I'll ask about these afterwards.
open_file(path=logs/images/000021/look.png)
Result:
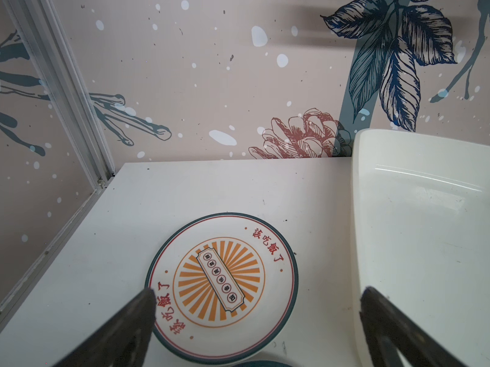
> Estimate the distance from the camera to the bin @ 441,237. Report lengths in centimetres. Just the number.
30.3
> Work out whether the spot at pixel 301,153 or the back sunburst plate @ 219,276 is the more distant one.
spot at pixel 301,153
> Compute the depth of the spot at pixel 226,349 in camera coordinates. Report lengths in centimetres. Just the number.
20.6
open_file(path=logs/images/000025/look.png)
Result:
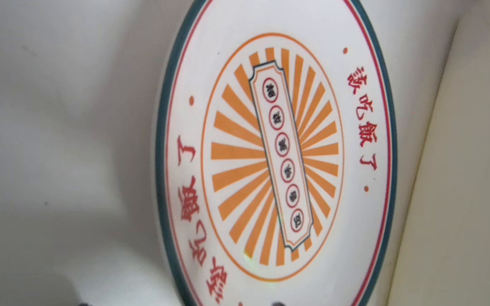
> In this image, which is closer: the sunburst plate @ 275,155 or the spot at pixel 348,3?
sunburst plate @ 275,155
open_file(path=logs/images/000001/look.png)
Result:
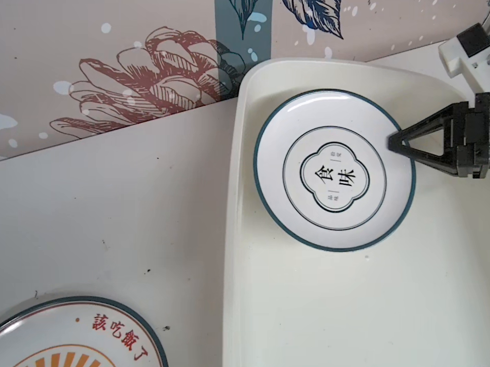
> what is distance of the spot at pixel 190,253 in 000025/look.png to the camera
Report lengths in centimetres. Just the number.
10.4
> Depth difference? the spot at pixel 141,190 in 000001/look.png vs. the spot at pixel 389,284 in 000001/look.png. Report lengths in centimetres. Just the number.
6.4
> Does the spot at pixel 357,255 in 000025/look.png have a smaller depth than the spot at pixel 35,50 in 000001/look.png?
yes
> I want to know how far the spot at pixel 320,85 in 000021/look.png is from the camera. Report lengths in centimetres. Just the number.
44.2
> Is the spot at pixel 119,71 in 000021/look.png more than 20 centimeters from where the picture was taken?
yes
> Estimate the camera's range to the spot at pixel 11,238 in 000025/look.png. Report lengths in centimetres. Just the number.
7.2
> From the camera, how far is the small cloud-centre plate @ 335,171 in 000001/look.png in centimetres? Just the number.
40.8
